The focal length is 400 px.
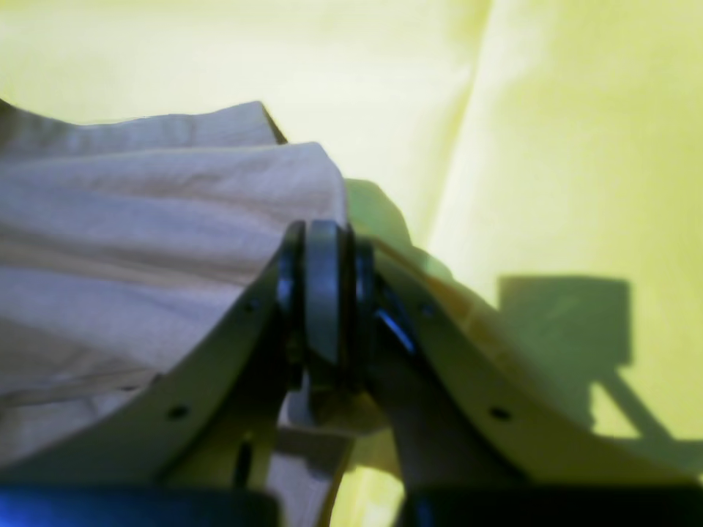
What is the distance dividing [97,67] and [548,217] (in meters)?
0.21

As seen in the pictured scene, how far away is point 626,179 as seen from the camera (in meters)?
0.16

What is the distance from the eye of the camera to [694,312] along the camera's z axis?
153mm

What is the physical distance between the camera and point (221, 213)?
15.3 cm

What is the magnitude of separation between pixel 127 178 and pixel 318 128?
0.263ft

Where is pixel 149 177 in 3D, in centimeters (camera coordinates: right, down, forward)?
(-8.0, -3.4, 15.5)

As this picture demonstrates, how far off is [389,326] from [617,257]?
11.7 centimetres

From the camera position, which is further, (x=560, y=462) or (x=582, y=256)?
(x=582, y=256)

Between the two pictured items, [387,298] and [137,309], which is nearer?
[387,298]

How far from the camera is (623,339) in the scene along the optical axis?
0.15 m

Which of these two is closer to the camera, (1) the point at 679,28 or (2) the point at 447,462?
(2) the point at 447,462

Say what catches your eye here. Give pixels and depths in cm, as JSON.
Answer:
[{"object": "T-shirt", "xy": [83, 241], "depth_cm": 15.9}]

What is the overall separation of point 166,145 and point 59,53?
3.52 inches

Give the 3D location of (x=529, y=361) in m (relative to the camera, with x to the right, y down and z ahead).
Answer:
(0.068, 0.038, 0.158)

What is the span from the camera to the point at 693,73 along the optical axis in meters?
0.16

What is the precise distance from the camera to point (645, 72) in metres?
0.16

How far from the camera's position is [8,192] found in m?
0.16

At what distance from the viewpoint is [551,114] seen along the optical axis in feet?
0.53
